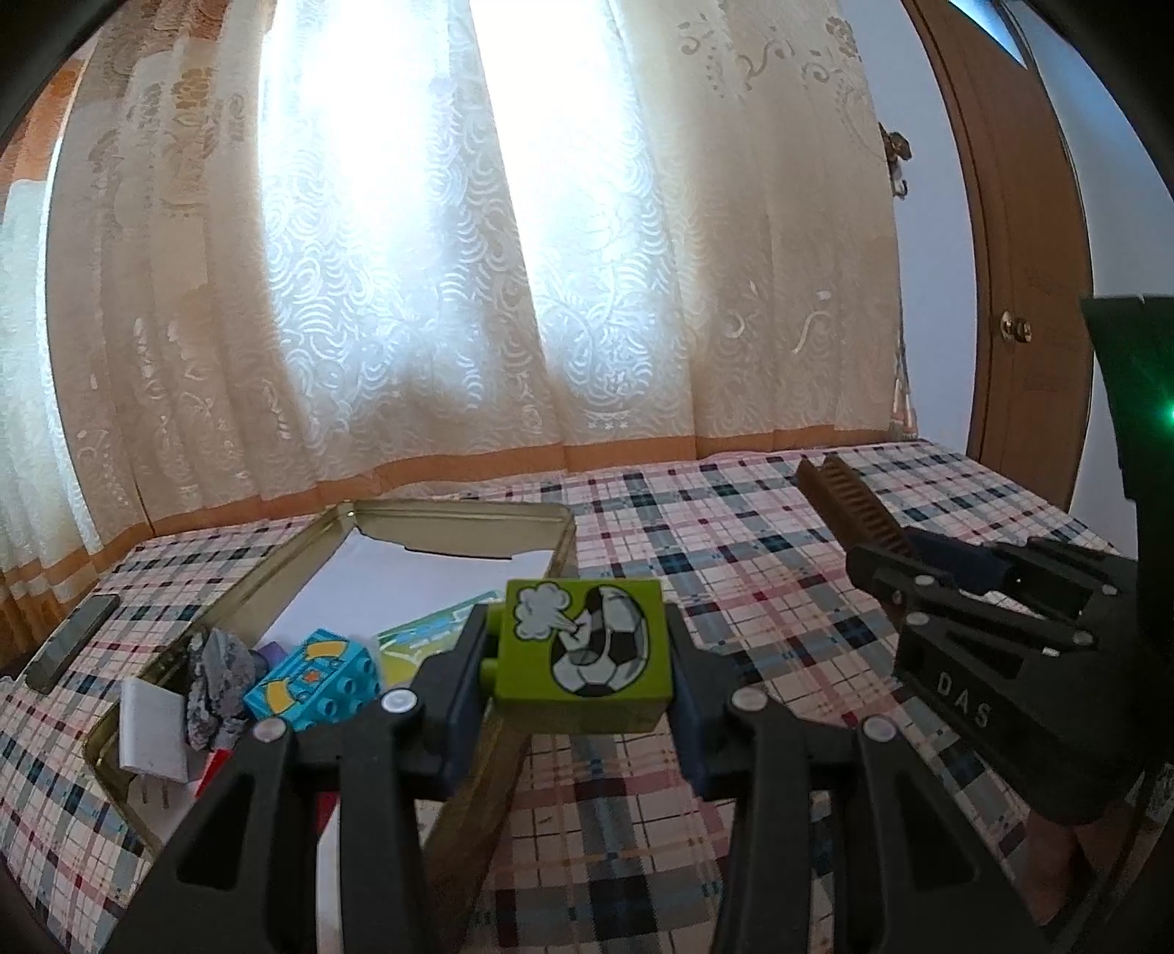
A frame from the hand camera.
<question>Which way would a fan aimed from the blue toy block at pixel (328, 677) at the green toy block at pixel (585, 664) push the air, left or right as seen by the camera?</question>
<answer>right</answer>
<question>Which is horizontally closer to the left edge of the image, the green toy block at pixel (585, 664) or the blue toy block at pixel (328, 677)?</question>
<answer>the blue toy block</answer>
